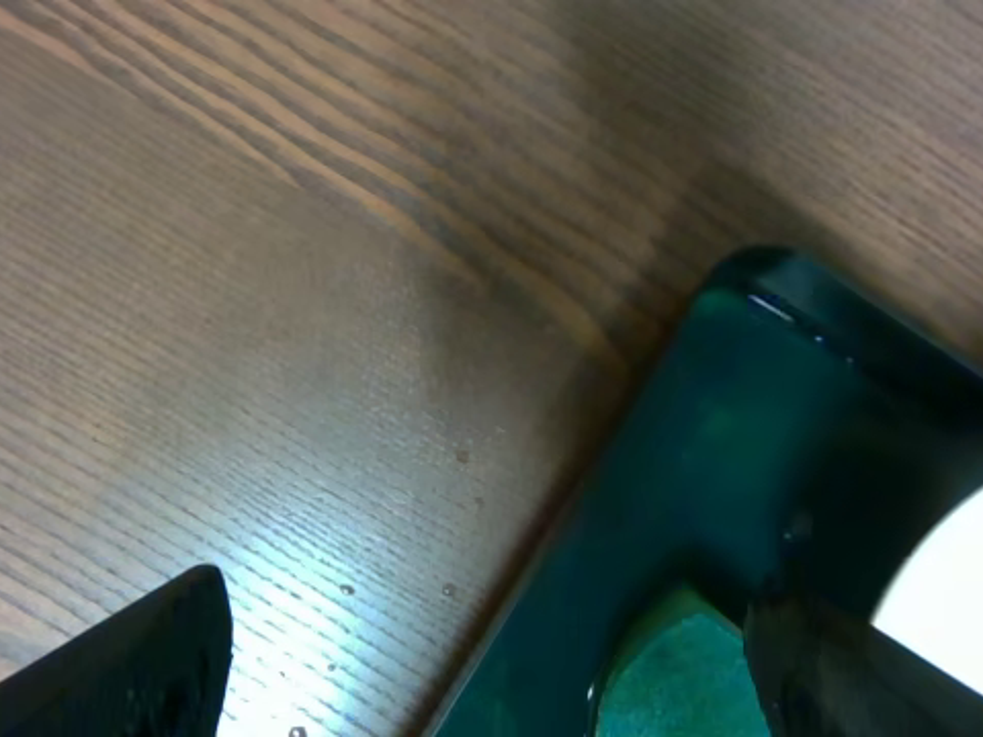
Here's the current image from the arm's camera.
**Relative to where the hand is now, is the green tray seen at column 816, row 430 left or right?
A. right B. left**
A

**How far forward must the end effector still travel before its fingertips draw even with the green tray?
A. 9.5 cm B. 6.2 cm C. 4.1 cm D. 14.5 cm**
D

